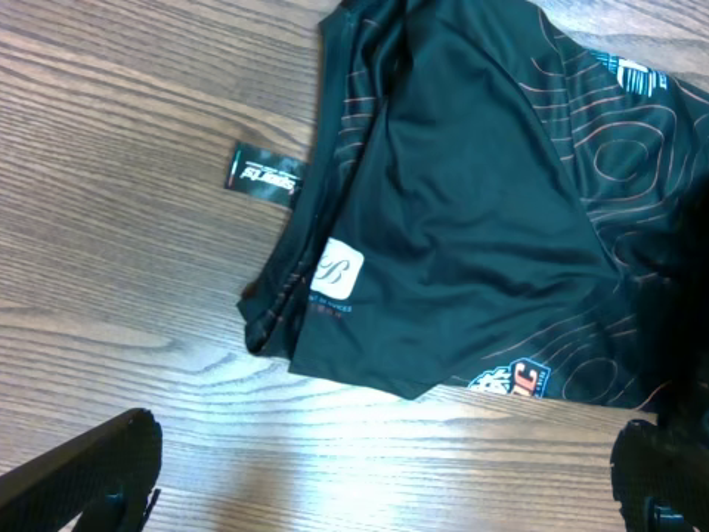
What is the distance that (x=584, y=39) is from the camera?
0.927 feet

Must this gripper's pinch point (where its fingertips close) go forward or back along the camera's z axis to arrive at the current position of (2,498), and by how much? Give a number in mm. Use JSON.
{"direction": "back", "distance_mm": 32}

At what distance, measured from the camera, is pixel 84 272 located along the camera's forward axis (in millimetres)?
318

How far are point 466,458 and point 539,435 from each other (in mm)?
61

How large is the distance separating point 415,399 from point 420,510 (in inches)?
4.05

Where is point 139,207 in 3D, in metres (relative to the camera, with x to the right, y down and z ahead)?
(-0.132, -0.036, 0.307)

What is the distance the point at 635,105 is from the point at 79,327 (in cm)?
38.4

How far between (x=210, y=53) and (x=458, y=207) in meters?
0.172

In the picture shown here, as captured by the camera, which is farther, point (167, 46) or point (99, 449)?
point (167, 46)

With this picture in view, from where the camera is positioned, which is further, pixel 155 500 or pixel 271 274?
pixel 155 500

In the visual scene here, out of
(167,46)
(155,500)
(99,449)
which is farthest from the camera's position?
(155,500)

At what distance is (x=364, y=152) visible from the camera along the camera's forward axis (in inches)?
11.41

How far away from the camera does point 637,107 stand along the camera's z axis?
28.4 centimetres

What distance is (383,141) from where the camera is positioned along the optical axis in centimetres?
28.5

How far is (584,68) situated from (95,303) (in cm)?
34.1

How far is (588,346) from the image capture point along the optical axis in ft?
1.110

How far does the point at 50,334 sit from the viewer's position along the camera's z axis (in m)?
0.329

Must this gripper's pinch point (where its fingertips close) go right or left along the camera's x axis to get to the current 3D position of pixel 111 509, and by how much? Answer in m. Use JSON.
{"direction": "left", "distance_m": 0.048}

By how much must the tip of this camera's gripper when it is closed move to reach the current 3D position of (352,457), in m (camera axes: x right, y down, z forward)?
(-0.007, 0.111, 0.269)

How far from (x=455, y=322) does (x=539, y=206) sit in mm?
94

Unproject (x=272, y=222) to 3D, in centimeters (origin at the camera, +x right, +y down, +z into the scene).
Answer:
(-5.2, -2.8, 31.1)

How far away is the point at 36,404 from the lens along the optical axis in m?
0.343

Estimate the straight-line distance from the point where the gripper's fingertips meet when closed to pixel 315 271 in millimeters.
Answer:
215

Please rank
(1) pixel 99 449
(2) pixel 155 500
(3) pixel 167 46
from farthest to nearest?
(2) pixel 155 500, (3) pixel 167 46, (1) pixel 99 449

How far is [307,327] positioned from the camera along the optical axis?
0.317m

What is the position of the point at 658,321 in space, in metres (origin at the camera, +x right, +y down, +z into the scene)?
(0.223, 0.041, 0.334)
